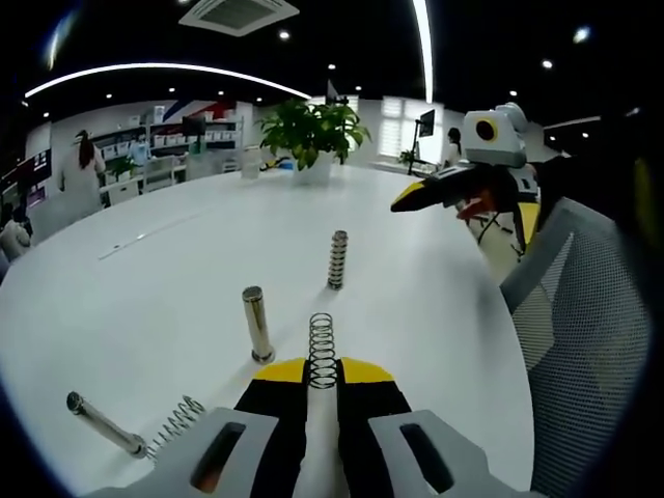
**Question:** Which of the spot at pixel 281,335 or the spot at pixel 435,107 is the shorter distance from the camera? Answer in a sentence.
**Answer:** The spot at pixel 281,335 is in front.

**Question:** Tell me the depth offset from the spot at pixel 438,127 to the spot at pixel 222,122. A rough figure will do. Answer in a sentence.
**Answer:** The gap is 62 cm.

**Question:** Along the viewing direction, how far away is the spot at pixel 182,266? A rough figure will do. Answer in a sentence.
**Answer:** Its depth is about 23 cm.

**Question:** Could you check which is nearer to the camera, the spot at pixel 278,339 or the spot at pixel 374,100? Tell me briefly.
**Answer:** The spot at pixel 278,339, it seems.

